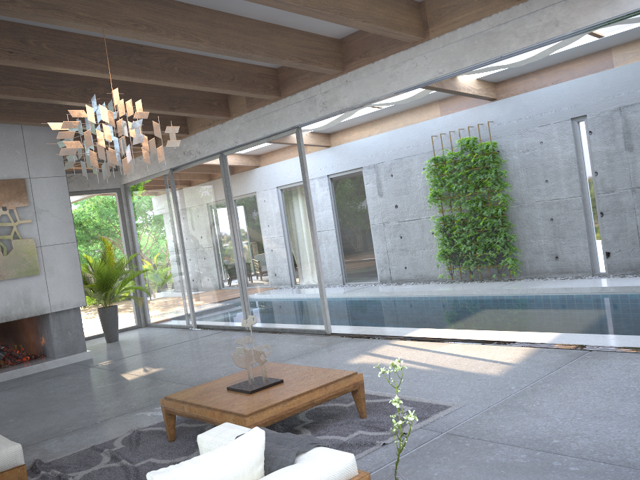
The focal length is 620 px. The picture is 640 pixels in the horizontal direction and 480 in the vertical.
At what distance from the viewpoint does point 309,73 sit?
7539 mm

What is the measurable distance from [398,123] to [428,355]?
23.0 feet

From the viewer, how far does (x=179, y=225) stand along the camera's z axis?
1049 centimetres

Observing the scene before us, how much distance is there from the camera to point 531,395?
448 centimetres

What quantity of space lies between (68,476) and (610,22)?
5342 millimetres

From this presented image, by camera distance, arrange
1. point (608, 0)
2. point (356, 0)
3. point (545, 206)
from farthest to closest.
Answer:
point (545, 206)
point (356, 0)
point (608, 0)

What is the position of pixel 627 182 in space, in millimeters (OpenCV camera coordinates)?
(4512, -839, 9096)

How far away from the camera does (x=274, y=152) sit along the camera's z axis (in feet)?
27.8

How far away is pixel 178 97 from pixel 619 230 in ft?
21.9

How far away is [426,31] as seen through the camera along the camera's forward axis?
6215 millimetres

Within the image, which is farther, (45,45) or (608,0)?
(45,45)

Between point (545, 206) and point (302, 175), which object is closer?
point (302, 175)

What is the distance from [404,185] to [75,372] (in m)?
6.92

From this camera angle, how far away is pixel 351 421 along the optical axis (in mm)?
4438

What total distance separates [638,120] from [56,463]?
27.8 ft

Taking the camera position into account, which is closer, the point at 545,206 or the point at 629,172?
the point at 629,172

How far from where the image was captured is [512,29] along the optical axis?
18.2ft

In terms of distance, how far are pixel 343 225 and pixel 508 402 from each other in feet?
31.1

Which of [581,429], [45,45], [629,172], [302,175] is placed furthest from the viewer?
[629,172]

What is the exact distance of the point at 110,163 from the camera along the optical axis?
3.74 metres

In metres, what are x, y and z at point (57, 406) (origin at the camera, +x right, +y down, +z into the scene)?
(-2.68, 1.70, 6.38)

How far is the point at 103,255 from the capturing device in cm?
1082

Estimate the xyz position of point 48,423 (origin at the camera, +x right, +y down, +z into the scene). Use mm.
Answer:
(-2495, 1690, 5733)
